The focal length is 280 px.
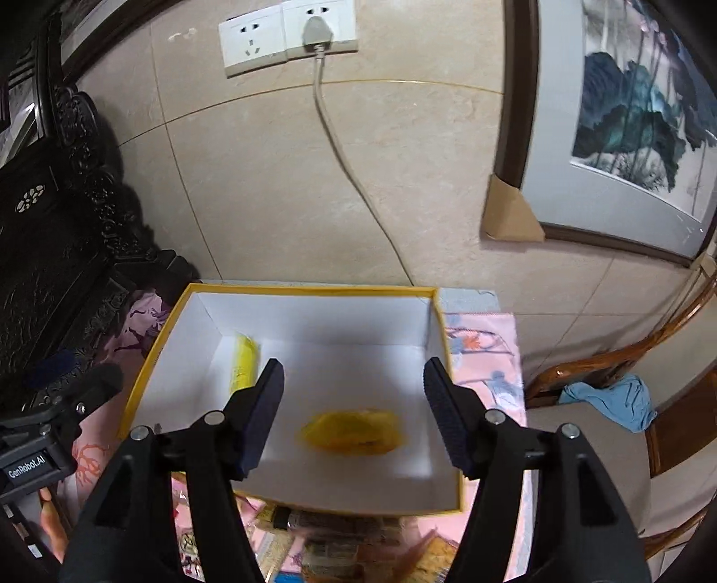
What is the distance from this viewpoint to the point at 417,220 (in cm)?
38.6

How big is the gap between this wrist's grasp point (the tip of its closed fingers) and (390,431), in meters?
0.20

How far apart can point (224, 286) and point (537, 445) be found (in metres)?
0.35

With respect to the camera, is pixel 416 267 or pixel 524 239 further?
pixel 416 267

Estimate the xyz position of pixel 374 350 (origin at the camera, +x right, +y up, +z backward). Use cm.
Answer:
(2.6, -7.9, -37.8)

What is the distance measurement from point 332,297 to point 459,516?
0.30 metres

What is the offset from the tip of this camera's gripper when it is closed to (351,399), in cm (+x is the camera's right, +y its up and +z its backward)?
(-0.7, -9.7, -20.3)

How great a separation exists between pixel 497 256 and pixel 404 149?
0.23 meters

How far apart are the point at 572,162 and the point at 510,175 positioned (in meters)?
0.10

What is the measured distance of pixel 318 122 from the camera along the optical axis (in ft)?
0.97

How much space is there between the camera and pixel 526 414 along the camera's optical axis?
513 mm

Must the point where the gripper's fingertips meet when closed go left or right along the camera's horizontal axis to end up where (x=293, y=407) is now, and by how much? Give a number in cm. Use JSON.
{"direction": "left", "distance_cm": 8.0}

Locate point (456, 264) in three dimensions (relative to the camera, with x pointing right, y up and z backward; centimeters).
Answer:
(16.8, 4.9, -43.5)

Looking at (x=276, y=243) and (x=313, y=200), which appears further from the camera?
(x=276, y=243)

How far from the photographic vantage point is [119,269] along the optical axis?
0.40 m

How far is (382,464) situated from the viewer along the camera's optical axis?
0.27 metres

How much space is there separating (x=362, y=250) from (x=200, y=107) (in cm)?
33.8

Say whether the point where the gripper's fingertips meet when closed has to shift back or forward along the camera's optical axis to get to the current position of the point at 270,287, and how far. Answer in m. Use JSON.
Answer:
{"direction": "forward", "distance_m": 0.191}

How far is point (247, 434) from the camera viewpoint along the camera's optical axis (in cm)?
7.1

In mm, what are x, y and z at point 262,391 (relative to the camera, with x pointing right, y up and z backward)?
(-33, -35, -91)

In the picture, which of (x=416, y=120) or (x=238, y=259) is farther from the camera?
(x=238, y=259)

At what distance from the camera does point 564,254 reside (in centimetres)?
38.3

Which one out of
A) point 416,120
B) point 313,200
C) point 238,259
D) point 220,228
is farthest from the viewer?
point 238,259

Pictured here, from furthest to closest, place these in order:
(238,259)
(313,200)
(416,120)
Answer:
(238,259) > (313,200) > (416,120)

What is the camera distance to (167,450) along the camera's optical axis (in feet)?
0.20

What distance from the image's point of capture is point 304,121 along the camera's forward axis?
0.968 feet

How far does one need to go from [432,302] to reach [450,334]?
0.422 ft
